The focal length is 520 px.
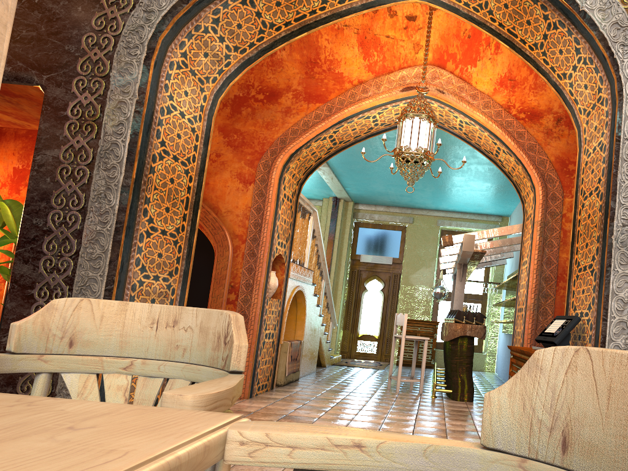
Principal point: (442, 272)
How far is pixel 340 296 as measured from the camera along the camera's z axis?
1444 centimetres

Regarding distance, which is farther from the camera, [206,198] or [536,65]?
[206,198]

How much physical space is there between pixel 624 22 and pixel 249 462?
417 centimetres

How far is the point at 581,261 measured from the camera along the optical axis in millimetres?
4538

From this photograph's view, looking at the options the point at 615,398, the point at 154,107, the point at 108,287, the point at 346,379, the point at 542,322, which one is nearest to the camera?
the point at 615,398

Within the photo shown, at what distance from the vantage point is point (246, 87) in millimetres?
7277

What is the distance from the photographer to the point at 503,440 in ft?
2.50

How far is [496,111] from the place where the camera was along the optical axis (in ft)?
23.8

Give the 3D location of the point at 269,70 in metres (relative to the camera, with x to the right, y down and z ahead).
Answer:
(-2.42, -2.82, 7.25)

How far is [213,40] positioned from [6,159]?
189 inches

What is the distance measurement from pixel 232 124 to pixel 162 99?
319cm

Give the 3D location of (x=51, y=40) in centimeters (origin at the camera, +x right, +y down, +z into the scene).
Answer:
(-301, -178, 400)

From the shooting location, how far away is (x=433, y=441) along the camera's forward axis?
2.61ft

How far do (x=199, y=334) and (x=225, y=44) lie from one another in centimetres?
404

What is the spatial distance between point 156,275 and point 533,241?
15.0ft

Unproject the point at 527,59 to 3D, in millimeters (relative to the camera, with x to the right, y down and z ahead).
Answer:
(824, -2095, 5121)

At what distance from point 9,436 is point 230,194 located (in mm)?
7045

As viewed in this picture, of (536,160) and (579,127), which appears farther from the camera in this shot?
(536,160)

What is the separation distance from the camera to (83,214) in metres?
3.87

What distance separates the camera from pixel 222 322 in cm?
149

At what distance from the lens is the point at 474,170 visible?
35.8 ft

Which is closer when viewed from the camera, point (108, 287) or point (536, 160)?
point (108, 287)

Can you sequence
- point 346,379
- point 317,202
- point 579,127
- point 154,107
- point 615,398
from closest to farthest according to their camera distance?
point 615,398 → point 154,107 → point 579,127 → point 346,379 → point 317,202
